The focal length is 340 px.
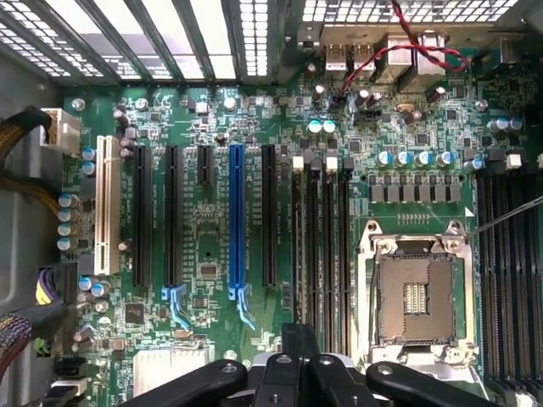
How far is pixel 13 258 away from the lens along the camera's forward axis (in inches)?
7.35

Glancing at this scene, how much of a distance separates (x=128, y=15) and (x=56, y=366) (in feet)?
0.680

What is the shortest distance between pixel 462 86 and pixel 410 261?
0.409 feet

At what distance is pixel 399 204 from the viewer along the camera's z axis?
0.221m

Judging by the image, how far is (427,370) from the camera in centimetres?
20.9

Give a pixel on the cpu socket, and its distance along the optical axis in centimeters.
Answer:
[417, 297], 21.8 centimeters

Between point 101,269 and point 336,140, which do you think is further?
point 336,140

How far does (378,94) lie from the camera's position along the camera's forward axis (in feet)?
0.699

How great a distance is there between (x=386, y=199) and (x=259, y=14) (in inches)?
5.29

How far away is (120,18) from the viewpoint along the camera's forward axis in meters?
0.152

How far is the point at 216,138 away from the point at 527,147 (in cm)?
21.1

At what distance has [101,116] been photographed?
0.724ft

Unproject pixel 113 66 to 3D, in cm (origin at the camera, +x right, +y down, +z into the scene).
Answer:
(-9.5, -8.5, 19.9)

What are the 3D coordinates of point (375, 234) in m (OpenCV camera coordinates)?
(0.068, 0.018, 0.218)

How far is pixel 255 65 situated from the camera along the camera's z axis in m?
0.199

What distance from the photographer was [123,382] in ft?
0.697

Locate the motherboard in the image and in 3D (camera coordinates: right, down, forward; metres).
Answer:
(213, 213), at (-0.038, 0.004, 0.219)
